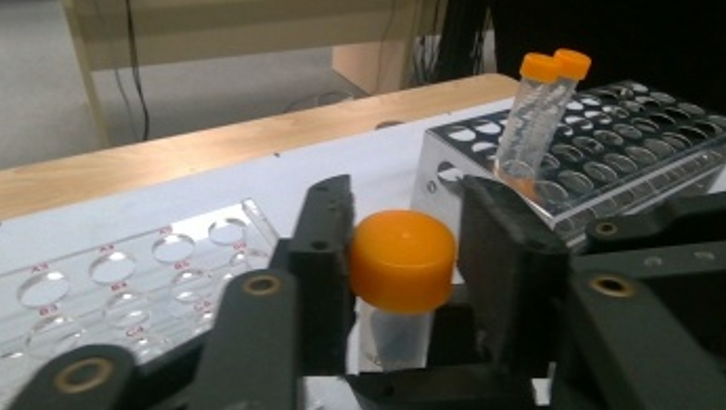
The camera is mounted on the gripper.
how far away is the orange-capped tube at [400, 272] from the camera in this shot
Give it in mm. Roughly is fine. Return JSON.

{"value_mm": 86}

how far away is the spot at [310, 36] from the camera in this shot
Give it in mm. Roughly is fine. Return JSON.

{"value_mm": 1582}

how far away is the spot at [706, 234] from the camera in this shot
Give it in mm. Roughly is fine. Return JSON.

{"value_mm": 108}

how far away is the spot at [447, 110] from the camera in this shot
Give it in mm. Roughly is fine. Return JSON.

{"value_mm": 541}

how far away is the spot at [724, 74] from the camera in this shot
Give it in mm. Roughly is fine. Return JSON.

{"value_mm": 917}

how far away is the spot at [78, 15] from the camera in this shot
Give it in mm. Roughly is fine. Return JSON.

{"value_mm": 1221}

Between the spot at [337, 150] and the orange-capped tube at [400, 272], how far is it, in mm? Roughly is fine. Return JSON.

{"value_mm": 328}

